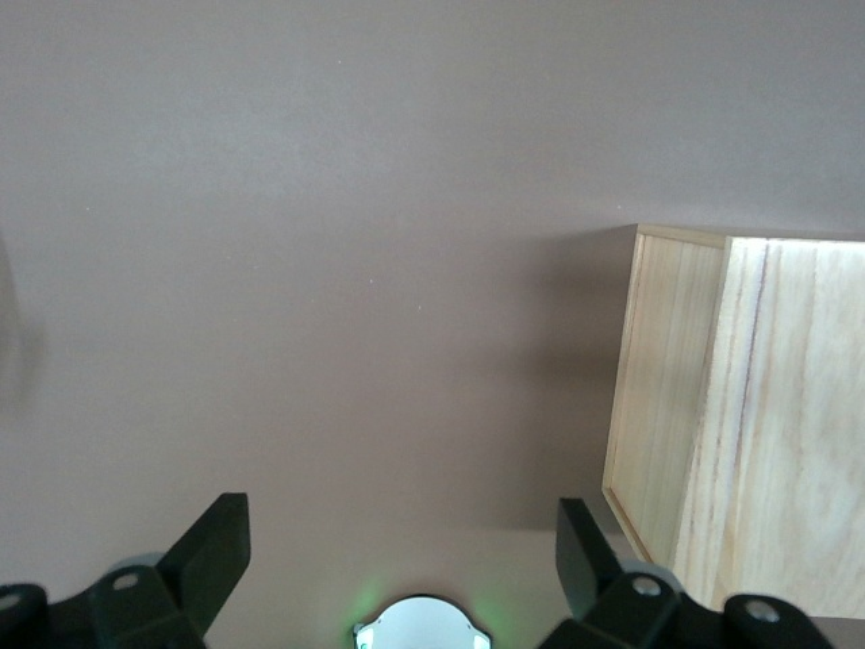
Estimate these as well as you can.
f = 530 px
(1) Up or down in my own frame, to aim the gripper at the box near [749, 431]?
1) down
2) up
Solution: 1) down
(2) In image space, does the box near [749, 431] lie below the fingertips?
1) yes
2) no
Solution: 2) no
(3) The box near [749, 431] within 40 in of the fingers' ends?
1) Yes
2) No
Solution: 1) Yes
